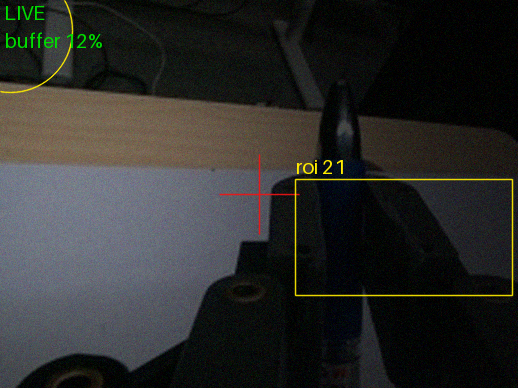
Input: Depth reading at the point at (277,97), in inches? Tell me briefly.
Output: Roughly 62.0 inches.
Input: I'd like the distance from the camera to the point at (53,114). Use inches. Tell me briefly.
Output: 14.4 inches from the camera.
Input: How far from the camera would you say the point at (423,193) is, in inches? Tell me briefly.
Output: Estimated at 15.7 inches.
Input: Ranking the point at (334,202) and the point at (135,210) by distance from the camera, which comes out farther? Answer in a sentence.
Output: The point at (135,210) lies farther out.
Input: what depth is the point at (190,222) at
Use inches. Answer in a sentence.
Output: Its depth is about 12.2 inches.
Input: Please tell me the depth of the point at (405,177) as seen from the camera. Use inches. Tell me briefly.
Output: Somewhere near 15.9 inches.
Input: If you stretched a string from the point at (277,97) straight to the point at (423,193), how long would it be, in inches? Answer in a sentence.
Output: They're about 47.9 inches apart.
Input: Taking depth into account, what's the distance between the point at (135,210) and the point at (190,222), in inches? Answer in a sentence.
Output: My estimate is 1.3 inches.
